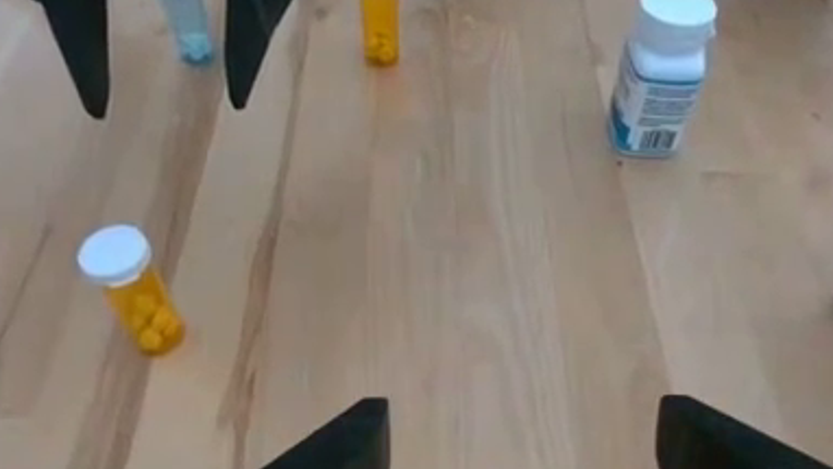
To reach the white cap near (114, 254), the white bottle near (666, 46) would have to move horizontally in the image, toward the left.
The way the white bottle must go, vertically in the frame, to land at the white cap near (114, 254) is down.
